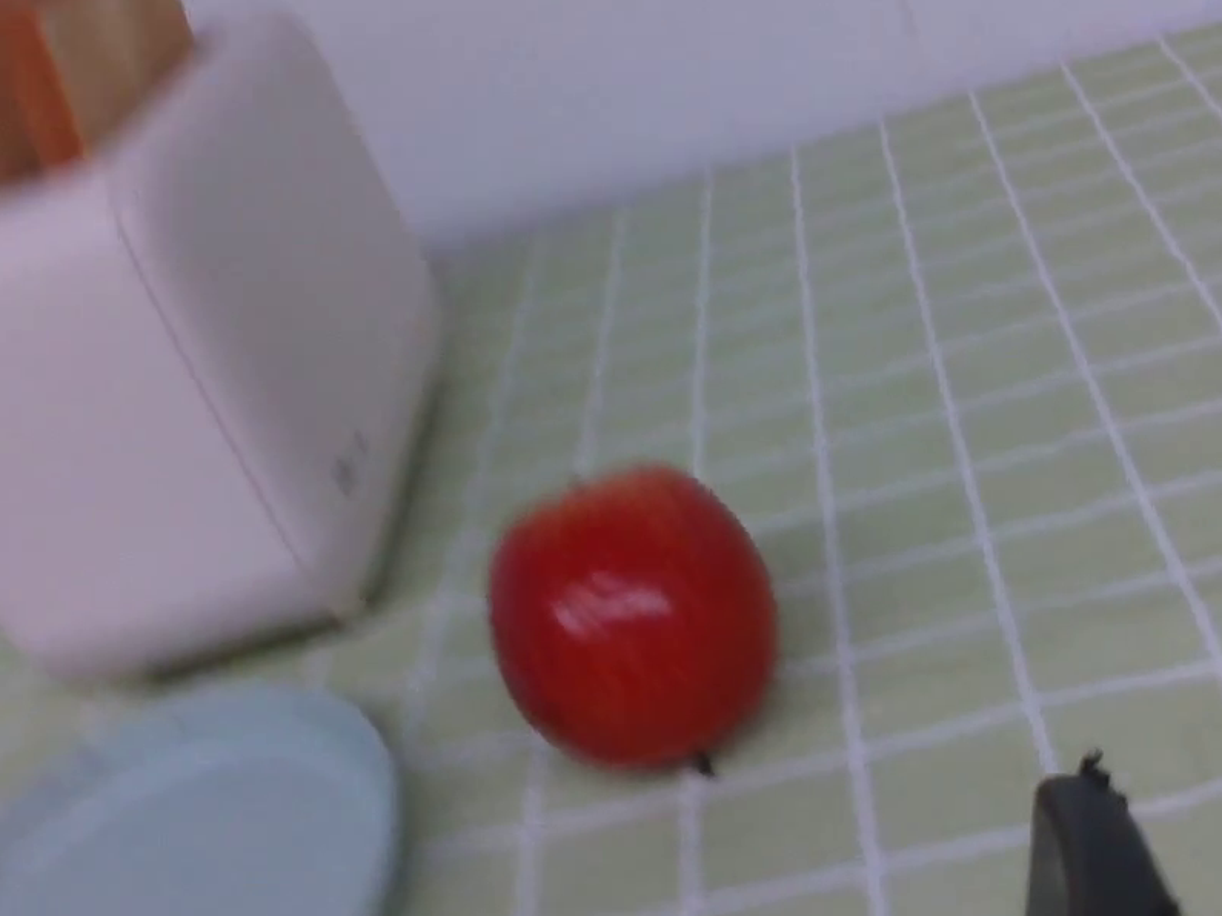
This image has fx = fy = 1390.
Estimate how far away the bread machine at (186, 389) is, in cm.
45.6
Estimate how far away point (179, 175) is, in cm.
42.8
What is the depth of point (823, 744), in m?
0.38
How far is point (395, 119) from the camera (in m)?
0.77
